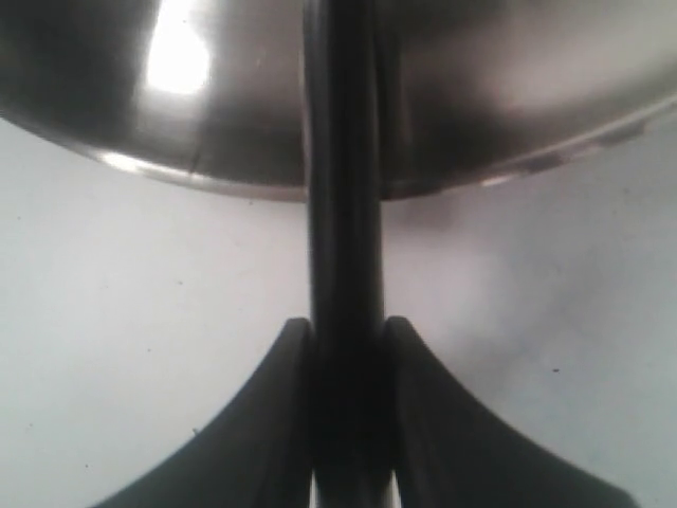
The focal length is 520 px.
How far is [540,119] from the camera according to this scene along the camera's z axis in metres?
0.10

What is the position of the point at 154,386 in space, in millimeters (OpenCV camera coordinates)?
(-54, 46, 156)

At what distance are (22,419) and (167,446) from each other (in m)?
0.05

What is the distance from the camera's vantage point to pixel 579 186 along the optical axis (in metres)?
0.11

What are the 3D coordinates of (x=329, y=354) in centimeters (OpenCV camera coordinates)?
(-0.1, 2.3, 9.8)

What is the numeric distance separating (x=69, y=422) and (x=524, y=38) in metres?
0.17

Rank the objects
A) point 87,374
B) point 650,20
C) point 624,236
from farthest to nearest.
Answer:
point 87,374
point 624,236
point 650,20

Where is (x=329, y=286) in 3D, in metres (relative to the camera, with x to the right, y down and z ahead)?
(-0.002, 0.011, 0.101)

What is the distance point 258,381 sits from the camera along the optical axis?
0.09m

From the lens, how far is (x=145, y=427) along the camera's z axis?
0.16 meters

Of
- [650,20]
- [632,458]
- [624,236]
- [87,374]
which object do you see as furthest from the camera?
[87,374]

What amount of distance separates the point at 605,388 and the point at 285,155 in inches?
3.80

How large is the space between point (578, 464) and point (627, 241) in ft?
0.21

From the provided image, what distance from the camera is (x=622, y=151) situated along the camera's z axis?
108mm

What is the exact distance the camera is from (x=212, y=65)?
0.357 ft

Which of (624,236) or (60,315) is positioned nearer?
(624,236)

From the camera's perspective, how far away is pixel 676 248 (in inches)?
4.47

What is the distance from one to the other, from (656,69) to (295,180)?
0.07 meters

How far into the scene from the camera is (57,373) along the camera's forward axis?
0.16 metres

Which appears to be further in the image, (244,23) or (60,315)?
(60,315)

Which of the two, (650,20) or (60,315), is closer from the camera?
(650,20)

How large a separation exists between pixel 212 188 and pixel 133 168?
17mm

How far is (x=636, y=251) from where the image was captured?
4.54 inches
